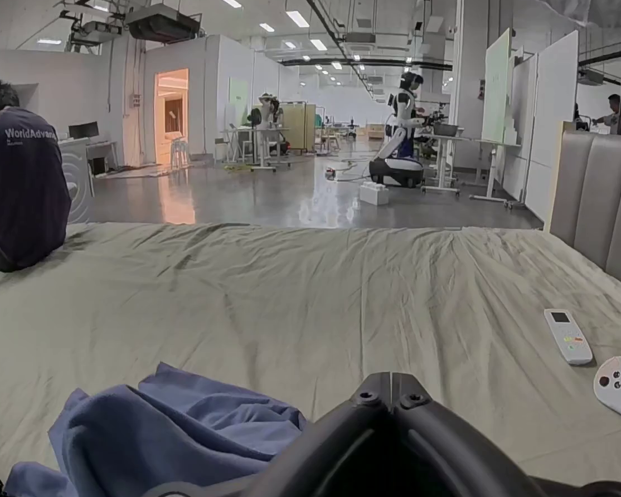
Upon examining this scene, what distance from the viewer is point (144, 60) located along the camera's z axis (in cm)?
624.8

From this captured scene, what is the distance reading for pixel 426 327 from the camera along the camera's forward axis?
466mm

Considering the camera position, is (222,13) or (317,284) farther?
(222,13)

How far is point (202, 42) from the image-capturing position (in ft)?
19.613

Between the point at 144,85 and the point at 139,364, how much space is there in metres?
8.215

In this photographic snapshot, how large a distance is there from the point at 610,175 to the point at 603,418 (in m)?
0.598

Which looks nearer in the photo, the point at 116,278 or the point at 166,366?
the point at 166,366

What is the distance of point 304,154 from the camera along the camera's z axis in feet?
22.563

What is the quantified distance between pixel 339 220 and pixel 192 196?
7.650 feet

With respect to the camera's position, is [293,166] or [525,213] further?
[293,166]

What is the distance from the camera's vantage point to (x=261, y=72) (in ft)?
22.742

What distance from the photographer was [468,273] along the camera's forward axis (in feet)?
2.037

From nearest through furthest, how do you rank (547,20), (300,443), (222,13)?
(300,443)
(547,20)
(222,13)

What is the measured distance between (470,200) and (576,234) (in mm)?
2934

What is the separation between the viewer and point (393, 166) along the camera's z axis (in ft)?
12.430

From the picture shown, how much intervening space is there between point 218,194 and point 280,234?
3.401m

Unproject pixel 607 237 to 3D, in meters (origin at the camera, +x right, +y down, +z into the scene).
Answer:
(0.696, -0.024, 0.517)

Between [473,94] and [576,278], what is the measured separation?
17.755 ft

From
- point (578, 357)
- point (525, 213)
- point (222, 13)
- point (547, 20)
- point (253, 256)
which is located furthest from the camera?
point (222, 13)

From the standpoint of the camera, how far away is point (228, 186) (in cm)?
453.0

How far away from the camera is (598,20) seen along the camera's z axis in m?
0.542

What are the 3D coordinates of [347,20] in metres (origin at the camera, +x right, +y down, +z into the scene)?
(0.561, -5.571, 6.450)

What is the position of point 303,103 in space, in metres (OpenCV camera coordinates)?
(-0.279, -3.232, 6.694)
